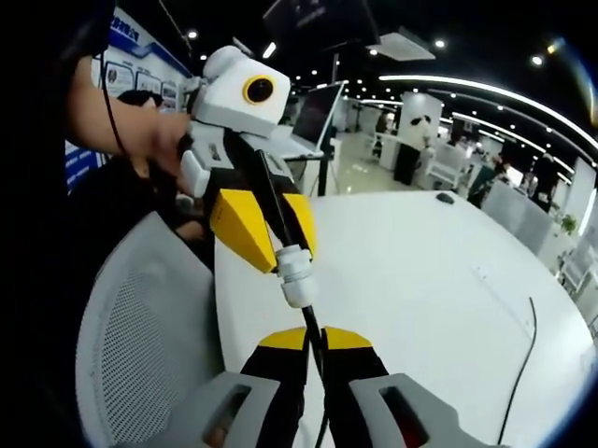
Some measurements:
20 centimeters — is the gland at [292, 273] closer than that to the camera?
yes
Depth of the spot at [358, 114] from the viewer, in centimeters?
The camera is 499.7 centimeters from the spot at [358, 114].
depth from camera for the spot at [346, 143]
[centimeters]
That's 489.8 centimeters.
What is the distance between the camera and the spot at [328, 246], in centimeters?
I'd say 43.8 centimeters.
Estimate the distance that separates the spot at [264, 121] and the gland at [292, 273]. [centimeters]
Approximately 13.7 centimeters.
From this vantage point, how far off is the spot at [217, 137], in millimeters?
Estimated at 129 millimeters.
